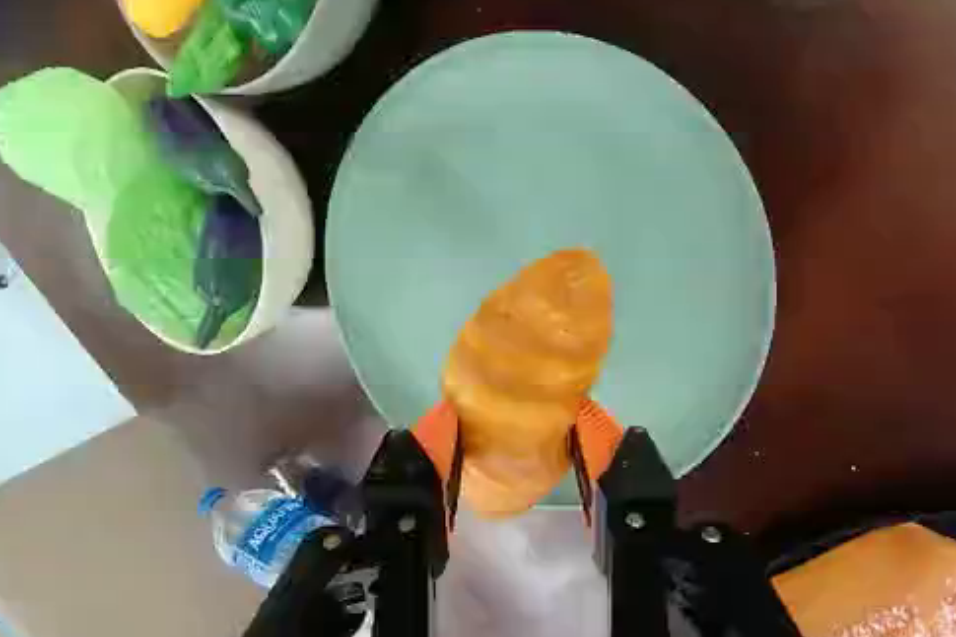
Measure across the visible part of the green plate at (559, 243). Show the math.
True size ≈ 24.5 cm
Edges: (330, 203), (772, 280)
Apparent size = √((772 - 330)² + (280 - 203)²) = 449 px
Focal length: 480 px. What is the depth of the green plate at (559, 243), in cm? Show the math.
Depth = focal length · true size / apparent size = 480 · 24.5 / 449 = 26.2 cm
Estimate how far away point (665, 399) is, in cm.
24.9
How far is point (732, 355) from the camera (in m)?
0.226
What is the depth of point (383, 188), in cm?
27.6
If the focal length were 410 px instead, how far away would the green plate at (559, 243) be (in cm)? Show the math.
Depth = focal length · true size / apparent size = 410 · 24.5 / 449 = 22.4 cm
